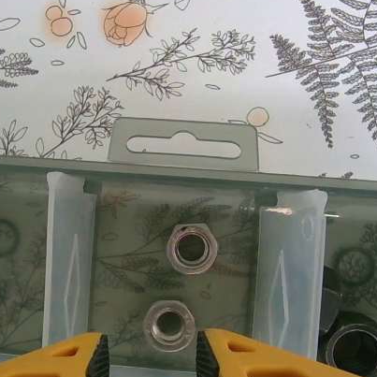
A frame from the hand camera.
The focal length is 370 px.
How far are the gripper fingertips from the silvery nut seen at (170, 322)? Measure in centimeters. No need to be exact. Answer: Approximately 6 cm.
